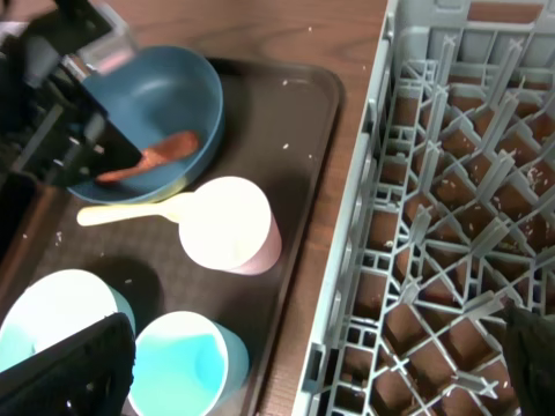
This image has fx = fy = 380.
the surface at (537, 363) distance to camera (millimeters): 72
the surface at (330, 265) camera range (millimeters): 255
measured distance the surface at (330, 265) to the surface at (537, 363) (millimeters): 183
